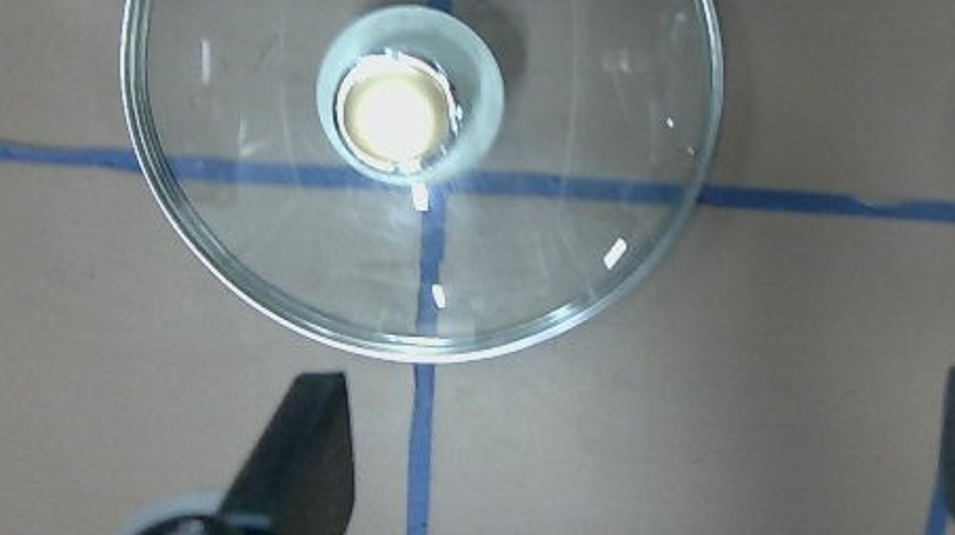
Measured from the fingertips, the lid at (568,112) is 10 in away.
